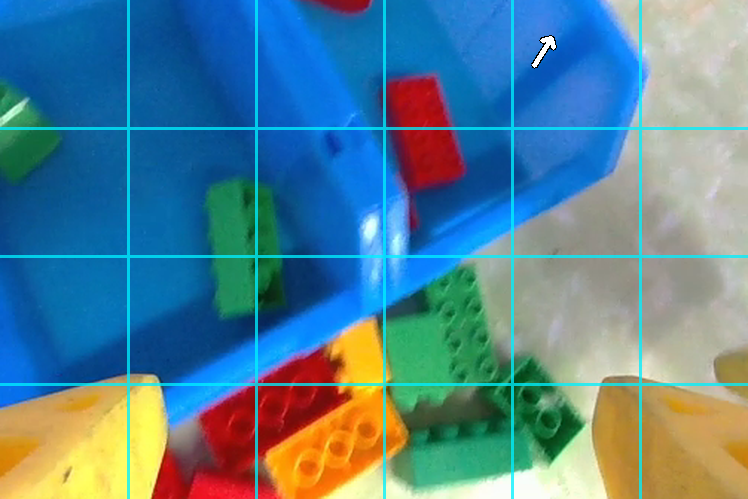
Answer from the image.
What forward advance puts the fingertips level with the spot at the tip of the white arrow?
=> Approximately 239 mm
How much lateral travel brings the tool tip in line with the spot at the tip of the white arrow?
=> Right by 89 mm
